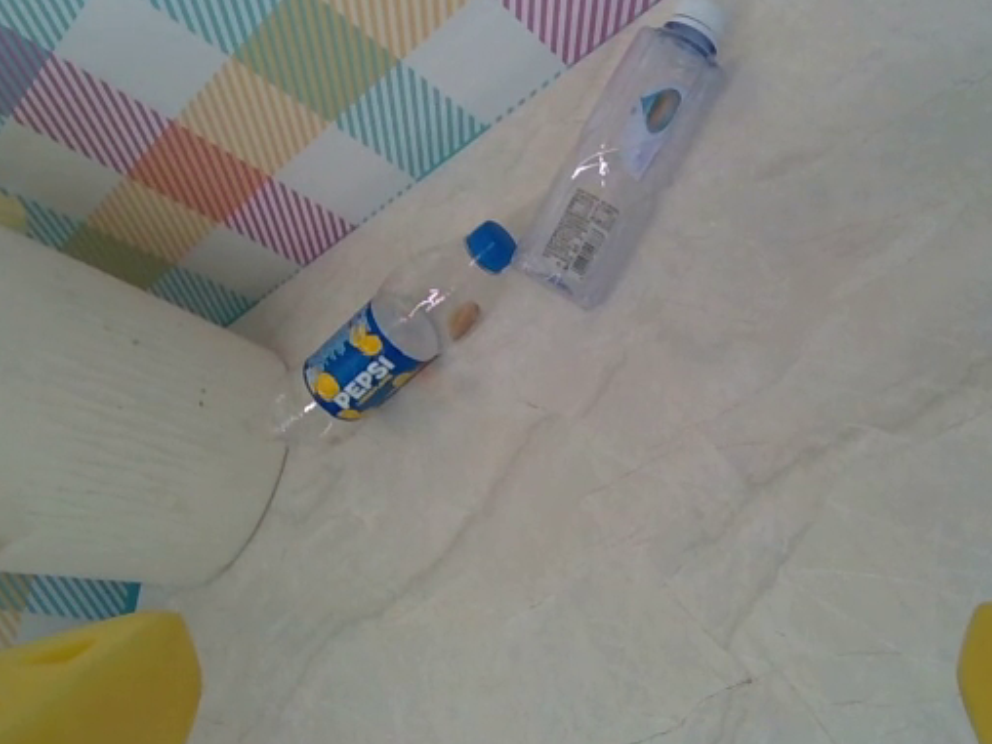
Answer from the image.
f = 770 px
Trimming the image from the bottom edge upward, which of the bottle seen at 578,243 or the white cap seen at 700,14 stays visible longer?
The white cap
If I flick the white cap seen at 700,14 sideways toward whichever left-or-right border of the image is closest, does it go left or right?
Right
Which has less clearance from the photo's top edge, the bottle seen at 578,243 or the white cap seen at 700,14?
The white cap
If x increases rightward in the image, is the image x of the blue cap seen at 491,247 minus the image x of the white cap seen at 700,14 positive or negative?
Negative
